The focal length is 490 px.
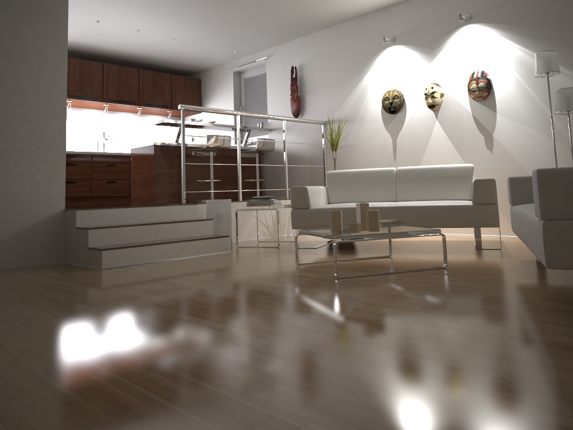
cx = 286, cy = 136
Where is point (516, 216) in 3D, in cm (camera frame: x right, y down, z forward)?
(140, 49, 297)

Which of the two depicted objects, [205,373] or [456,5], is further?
[456,5]

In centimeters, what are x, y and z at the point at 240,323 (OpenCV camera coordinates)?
(-19, 76, 199)

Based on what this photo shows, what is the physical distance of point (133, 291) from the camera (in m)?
2.75

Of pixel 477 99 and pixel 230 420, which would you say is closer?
pixel 230 420

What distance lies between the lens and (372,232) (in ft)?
10.3

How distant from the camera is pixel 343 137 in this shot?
6.56 metres

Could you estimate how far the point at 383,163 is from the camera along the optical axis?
6.10m

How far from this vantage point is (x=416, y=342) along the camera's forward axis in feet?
5.42

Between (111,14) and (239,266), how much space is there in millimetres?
3966

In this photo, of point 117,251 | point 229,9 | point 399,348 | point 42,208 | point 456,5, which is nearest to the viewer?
point 399,348

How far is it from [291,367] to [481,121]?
438 centimetres

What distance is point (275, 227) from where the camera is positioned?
5.95 metres

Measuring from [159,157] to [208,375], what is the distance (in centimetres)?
519

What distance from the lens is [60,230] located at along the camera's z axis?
13.8ft

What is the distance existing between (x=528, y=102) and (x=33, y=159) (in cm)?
464

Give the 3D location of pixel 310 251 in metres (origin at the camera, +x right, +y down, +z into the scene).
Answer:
(0.22, 1.02, 4.36)

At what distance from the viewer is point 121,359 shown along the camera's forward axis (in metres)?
1.59

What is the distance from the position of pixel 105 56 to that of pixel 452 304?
704 cm

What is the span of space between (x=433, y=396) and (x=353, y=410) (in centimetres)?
22

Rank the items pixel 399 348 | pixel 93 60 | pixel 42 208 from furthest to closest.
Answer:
pixel 93 60 > pixel 42 208 > pixel 399 348

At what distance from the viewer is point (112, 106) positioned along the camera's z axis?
26.4 feet

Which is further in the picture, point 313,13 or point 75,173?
point 75,173
